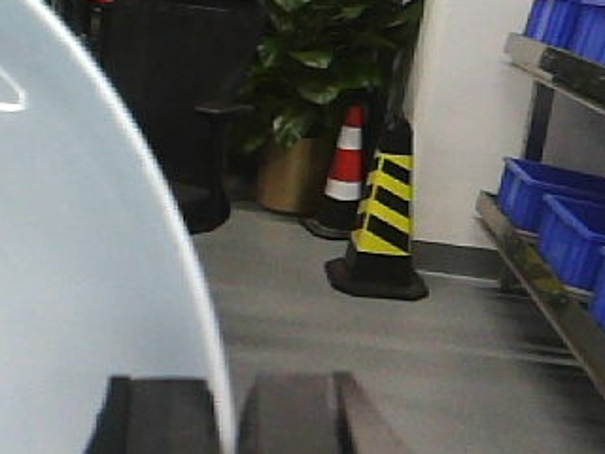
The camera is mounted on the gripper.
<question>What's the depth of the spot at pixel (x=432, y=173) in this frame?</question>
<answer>325 centimetres.</answer>
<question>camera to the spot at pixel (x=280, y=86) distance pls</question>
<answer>350 centimetres.</answer>
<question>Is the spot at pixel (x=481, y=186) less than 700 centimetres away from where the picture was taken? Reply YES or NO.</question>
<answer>YES.</answer>
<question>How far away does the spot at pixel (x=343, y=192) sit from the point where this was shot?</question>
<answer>356 centimetres.</answer>
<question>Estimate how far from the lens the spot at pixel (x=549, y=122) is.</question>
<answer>311 centimetres.</answer>
